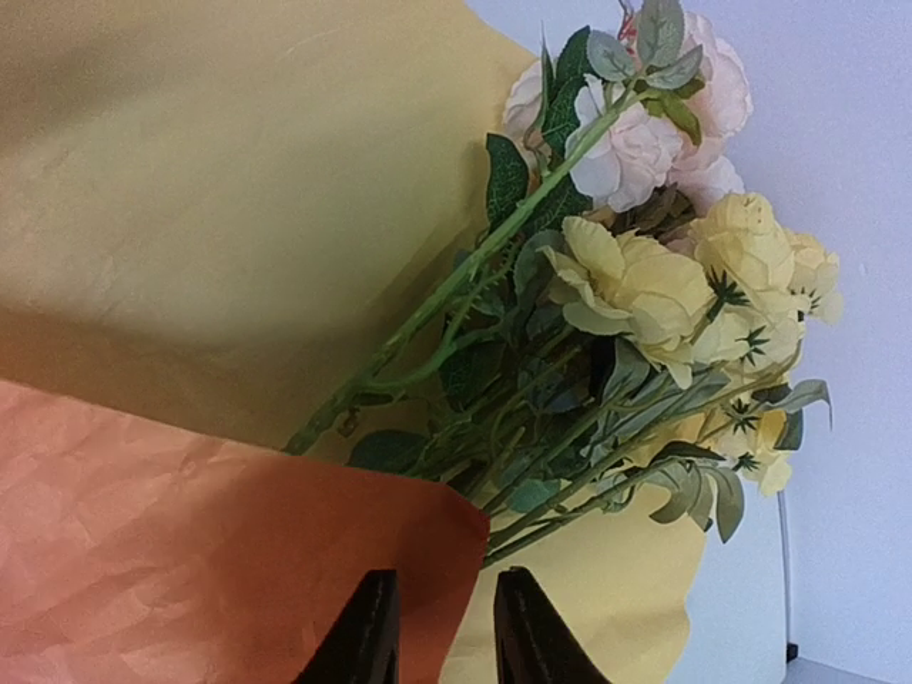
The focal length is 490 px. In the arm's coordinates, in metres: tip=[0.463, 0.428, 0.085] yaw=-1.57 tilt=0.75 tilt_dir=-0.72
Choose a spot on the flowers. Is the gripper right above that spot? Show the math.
Flowers: pixel (643, 271)
Spot straight below the gripper: (335, 508)
Offset right in the picture ≈ 0.085 m
Offset up in the picture ≈ 0.079 m
Picture right, in the arm's axes = (cos(yaw), sin(yaw)) = (cos(-1.57), sin(-1.57)) = (0.001, -1.000)
Picture up, in the arm's axes = (-sin(yaw), cos(yaw)) = (1.000, 0.001)
Move = offset right × picture right + offset up × picture up = 0.085 × (0.001, -1.000) + 0.079 × (1.000, 0.001) = (0.079, -0.085) m
New position = tip + move = (0.463, 0.428) + (0.079, -0.085) = (0.542, 0.343) m
Length of the move = √(0.079² + (-0.085)²) = 0.116 m
Lined up (within 0.02 m)? 0.116 ≥ 0.02, so no
